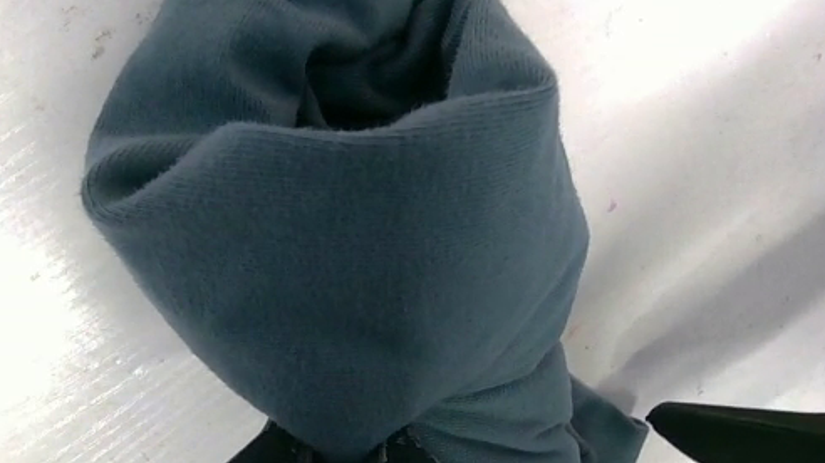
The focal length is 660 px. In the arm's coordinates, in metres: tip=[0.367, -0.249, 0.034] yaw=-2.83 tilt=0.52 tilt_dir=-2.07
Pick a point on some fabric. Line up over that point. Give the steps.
Fabric: pixel (329, 185)
Spot straight below the gripper: (321, 340)
Gap right in the picture ~ -0.011 m
Gap up in the picture ~ 0.059 m
Picture right, in the arm's axes = (cos(yaw), sin(yaw)) = (cos(-2.83), sin(-2.83)) = (-0.952, -0.307)
Picture up, in the arm's axes = (-sin(yaw), cos(yaw)) = (0.307, -0.952)
Move = gap right * picture right + gap up * picture up = -0.011 * (-0.952, -0.307) + 0.059 * (0.307, -0.952) = (0.029, -0.053) m
Goal = tip + move = (0.367, -0.249) + (0.029, -0.053) = (0.396, -0.302) m
Distance to move = sqrt(0.029**2 + (-0.053)**2) = 0.060 m
Already lined up (within 0.02 m)? 0.060 >= 0.02, so no
